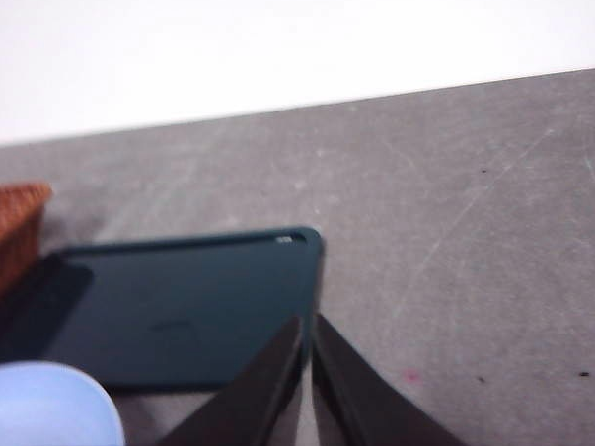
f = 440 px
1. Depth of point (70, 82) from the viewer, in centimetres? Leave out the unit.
74.2
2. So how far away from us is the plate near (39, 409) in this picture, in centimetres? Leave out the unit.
28.3
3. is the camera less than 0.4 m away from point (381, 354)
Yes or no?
yes
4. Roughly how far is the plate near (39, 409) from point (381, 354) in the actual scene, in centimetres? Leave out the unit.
21.6
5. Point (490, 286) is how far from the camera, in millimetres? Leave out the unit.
309
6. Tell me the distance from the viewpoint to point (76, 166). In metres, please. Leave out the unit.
0.667
